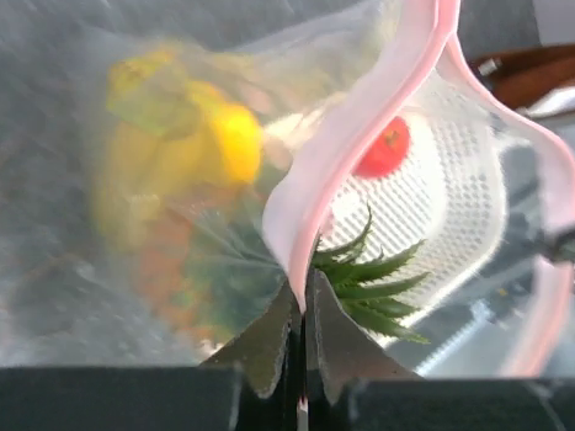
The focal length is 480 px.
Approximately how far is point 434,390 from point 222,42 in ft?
1.58

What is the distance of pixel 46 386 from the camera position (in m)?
0.03

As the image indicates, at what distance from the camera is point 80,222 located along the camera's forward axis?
408 millimetres

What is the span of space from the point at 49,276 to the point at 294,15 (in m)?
0.35

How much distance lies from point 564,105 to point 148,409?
855mm

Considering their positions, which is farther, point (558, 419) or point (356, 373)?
point (356, 373)

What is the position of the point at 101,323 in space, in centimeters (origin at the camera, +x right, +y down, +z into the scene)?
(-15.9, 9.2, 41.8)

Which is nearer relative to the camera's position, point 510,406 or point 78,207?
point 510,406

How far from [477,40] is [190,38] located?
1.428ft

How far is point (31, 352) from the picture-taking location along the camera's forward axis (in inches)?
15.34

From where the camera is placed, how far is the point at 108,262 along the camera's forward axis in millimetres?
420

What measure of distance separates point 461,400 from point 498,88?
66.3cm

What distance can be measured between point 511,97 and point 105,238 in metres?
0.50

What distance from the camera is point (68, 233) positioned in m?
0.40

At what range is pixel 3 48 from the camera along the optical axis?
1.237ft

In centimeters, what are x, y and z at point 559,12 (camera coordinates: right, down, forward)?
(43.1, -32.1, 74.2)

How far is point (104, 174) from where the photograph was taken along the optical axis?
41.5 cm

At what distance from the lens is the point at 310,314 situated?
0.357ft

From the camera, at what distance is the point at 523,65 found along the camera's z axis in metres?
0.58

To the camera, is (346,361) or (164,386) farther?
(346,361)

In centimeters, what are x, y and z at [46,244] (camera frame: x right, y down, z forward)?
(-19.4, 2.3, 39.5)

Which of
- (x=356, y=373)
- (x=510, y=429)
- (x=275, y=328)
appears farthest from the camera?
(x=275, y=328)

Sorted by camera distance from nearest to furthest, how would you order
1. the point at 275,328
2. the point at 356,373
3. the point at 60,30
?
the point at 356,373 < the point at 275,328 < the point at 60,30
